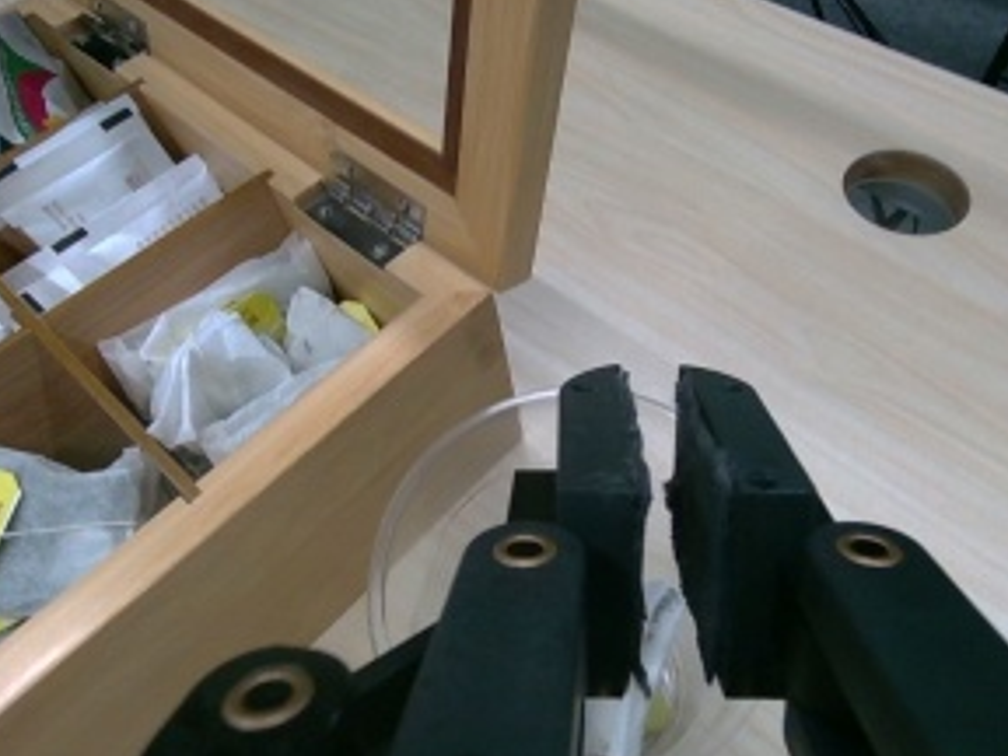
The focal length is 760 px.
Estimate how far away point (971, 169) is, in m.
0.315
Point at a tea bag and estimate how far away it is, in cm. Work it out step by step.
Position in the image: (82, 509)
Endpoints: (17, 615), (21, 454)
Apparent size = √((21 − 17)² + (615 − 454)²) = 161 px
Real size ≈ 3.6 cm
Depth = focal length × real size ÷ apparent size = 760 × 3.6 ÷ 161 = 17.0 cm
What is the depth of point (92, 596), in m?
0.147
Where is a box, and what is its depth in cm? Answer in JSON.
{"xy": [236, 579], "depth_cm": 17.0}
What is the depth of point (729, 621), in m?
0.075
